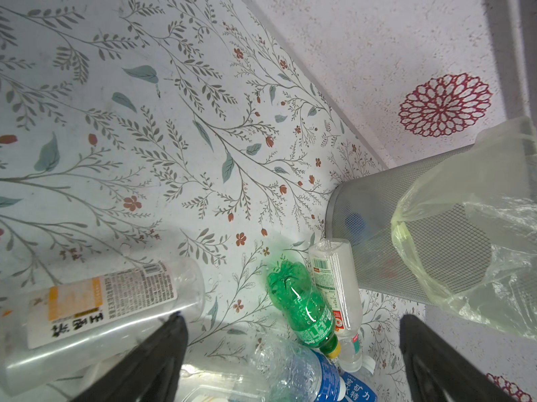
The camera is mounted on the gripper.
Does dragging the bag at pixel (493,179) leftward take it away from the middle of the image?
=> no
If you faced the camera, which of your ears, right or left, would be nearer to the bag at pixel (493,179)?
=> left
